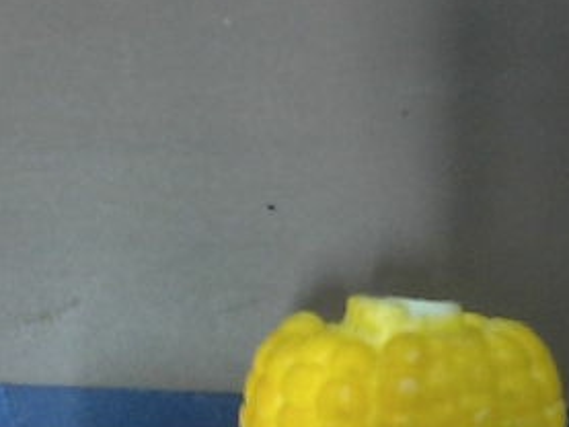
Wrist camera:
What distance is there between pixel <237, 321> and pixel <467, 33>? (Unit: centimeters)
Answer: 6.6cm
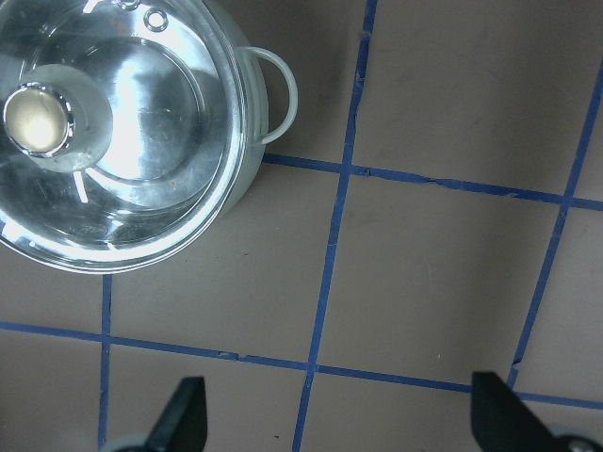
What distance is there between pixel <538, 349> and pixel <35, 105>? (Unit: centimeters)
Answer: 53.8cm
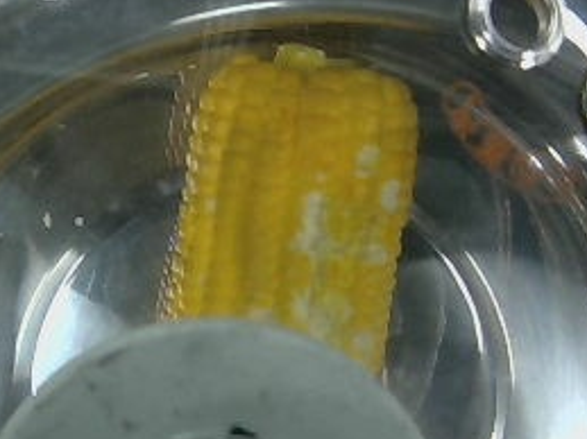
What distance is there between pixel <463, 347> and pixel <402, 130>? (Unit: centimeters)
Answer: 7.5cm
